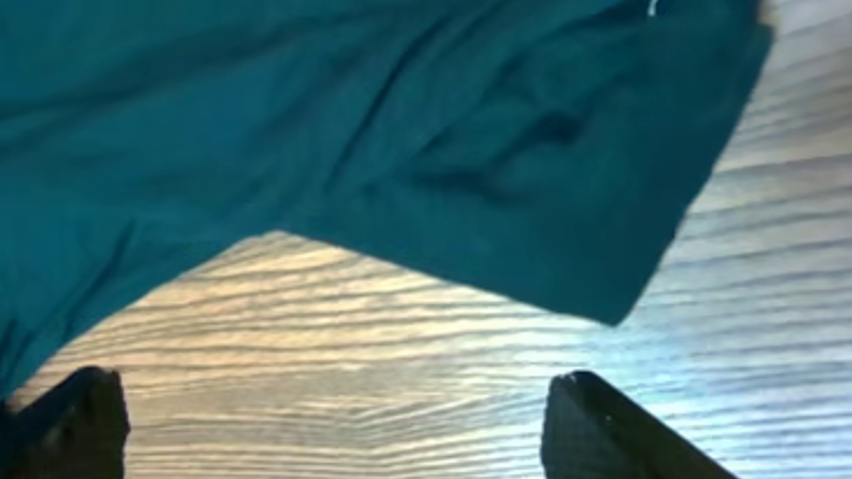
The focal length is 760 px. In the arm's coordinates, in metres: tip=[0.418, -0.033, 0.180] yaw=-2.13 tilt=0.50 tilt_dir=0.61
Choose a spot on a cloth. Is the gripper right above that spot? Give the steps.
Cloth: at (185, 33)
Spot straight below the gripper: (581, 120)
Offset right in the image ≈ -0.168 m
Offset up in the image ≈ 0.020 m
Image right, in the arm's axes = (cos(yaw), sin(yaw)) = (cos(-2.13), sin(-2.13)) = (-0.531, -0.848)
Image up, in the arm's axes = (-sin(yaw), cos(yaw)) = (0.848, -0.531)
Move = offset right × image right + offset up × image up = -0.168 × (-0.531, -0.848) + 0.020 × (0.848, -0.531) = (0.106, 0.132) m
Goal = tip + move = (0.418, -0.033) + (0.106, 0.132) = (0.524, 0.099) m
Distance to move = √(0.106² + 0.132²) = 0.169 m
Lined up (within 0.02 m)? 0.169 ≥ 0.02, so no
